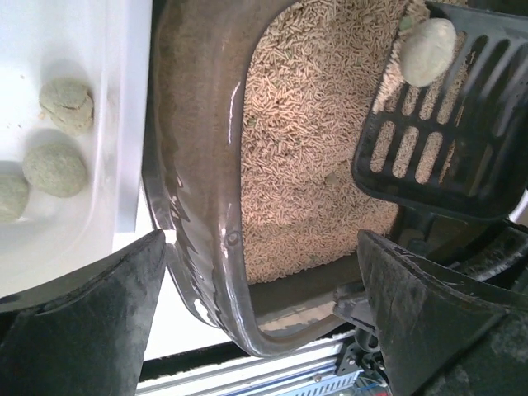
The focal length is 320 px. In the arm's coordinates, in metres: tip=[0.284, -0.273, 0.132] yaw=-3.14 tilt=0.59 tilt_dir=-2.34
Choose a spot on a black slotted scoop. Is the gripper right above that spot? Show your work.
Black slotted scoop: pixel (462, 157)
Where the gripper would land: (203, 168)
Offset right in the picture ≈ 0.138 m
Offset up in the picture ≈ 0.018 m
Picture right, in the arm's axes = (cos(yaw), sin(yaw)) = (cos(-3.14), sin(-3.14)) = (-1.000, -0.002)
Picture up, in the arm's axes = (-sin(yaw), cos(yaw)) = (0.002, -1.000)
Move = offset right * picture right + offset up * picture up = 0.138 * (-1.000, -0.002) + 0.018 * (0.002, -1.000) = (-0.138, -0.018) m
Target = tip + move = (0.284, -0.273) + (-0.138, -0.018) = (0.146, -0.291) m
Distance to move = sqrt((-0.138)^2 + (-0.018)^2) = 0.139 m
Lined up (within 0.02 m)? 0.139 >= 0.02, so no
